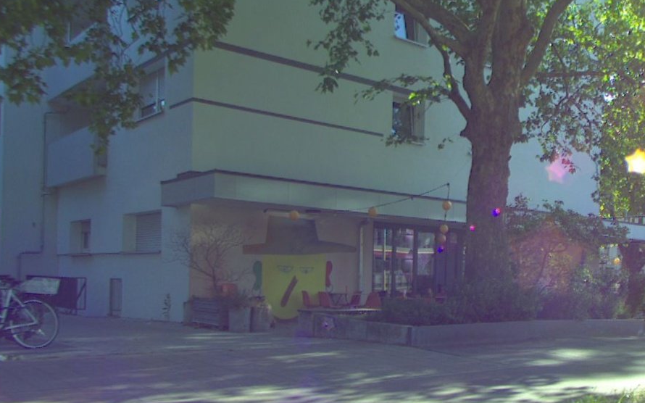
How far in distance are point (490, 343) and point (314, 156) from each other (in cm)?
871

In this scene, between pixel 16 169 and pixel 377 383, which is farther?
pixel 16 169

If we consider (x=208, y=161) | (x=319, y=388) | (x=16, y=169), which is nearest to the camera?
(x=319, y=388)

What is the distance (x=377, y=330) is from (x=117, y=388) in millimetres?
5603

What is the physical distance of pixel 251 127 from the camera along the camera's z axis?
1763cm

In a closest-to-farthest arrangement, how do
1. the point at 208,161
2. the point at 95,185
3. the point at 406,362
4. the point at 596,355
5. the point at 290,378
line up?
the point at 290,378 → the point at 406,362 → the point at 596,355 → the point at 208,161 → the point at 95,185

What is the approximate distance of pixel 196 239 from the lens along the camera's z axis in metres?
14.5

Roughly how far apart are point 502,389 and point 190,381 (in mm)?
3157

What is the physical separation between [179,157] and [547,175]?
1321 centimetres

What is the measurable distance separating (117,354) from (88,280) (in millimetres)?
13953

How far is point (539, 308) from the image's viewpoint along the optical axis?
1279 cm

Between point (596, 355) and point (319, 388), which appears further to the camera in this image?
point (596, 355)

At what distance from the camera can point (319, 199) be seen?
16.4m

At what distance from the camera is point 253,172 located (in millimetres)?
15375

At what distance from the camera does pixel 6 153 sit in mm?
23953

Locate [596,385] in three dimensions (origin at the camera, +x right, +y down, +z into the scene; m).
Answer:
(2.70, 1.73, 6.77)

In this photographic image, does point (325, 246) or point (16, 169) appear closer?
point (325, 246)

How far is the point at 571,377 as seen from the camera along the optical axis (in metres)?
8.09

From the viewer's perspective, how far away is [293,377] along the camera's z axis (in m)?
7.51

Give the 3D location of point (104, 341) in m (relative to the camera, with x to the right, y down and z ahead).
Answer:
(-3.24, 2.01, 10.85)

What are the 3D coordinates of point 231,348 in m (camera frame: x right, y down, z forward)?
(-1.22, 1.91, 9.68)

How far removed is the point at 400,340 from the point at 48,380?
18.5 ft

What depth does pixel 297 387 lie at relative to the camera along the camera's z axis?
6931 mm
